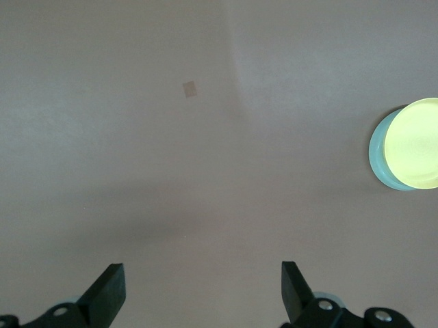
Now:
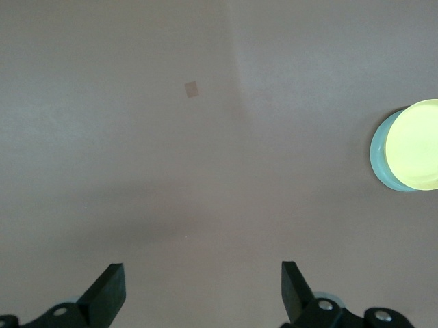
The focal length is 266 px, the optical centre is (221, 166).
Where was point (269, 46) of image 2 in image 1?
[267, 45]
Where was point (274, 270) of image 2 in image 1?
[274, 270]
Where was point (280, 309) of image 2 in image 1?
[280, 309]
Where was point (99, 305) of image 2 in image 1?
on the gripper
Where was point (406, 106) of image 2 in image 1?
[405, 104]
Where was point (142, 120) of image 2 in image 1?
[140, 120]
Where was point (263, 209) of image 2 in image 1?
[262, 209]
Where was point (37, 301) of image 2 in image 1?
[37, 301]
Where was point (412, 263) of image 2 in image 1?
[412, 262]
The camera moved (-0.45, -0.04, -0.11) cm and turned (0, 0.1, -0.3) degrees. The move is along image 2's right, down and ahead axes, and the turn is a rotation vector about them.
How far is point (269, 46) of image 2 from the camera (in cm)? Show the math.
Same point in image 1: (267, 45)
Lens distortion: small
With the camera's turn undone = (267, 45) rotated by (0, -0.1, 0.3) degrees = (267, 45)
Disparity in x = 267 - 269 = -2 px, too small to triangulate
Depth ≈ 53.7 cm
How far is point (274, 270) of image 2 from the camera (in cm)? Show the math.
Same point in image 1: (274, 270)
Lens distortion: small
With the camera's turn undone = (274, 270) rotated by (0, -0.1, 0.3) degrees = (273, 270)
Disparity in x = 273 - 274 = -1 px, too small to triangulate
Depth ≈ 60.7 cm
